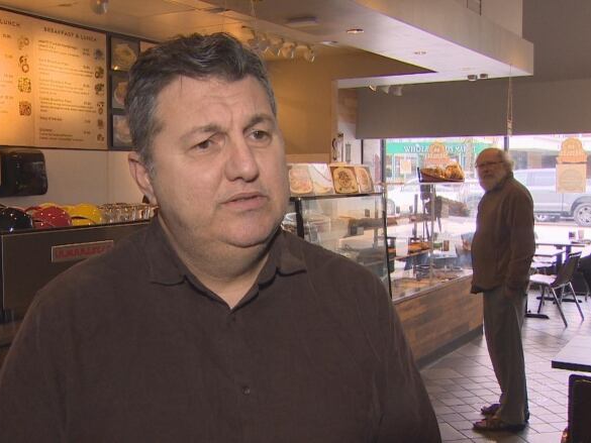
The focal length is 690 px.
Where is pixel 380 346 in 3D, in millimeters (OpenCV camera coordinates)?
(163, 240, 1331)

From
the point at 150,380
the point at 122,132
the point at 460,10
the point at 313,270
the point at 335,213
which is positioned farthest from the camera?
the point at 122,132

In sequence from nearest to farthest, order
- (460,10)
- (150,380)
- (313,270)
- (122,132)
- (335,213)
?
(150,380) → (313,270) → (335,213) → (460,10) → (122,132)

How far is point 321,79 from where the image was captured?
7.98m

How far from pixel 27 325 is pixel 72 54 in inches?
215

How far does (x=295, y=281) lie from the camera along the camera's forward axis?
4.34ft

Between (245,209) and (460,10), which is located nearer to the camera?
(245,209)

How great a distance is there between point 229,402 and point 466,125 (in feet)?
29.3

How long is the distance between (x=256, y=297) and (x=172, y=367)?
0.67 feet

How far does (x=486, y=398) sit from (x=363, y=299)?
4.15 metres

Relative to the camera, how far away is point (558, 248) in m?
9.48

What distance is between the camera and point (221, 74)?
1.20 meters

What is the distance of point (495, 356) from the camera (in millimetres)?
4576

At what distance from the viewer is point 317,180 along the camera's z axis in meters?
4.48

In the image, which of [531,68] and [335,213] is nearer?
[335,213]

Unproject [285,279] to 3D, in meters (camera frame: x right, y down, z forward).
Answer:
(-0.02, 0.11, 1.32)

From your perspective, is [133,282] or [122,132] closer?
[133,282]

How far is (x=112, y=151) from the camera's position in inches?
263

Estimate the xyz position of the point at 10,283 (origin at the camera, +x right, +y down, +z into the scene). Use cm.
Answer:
(-95, 21, 229)

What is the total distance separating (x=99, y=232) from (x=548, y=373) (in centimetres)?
440

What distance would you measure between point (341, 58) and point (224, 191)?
695cm

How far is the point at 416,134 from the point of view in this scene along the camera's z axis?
1002 centimetres

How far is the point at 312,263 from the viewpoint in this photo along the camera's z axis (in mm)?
1373
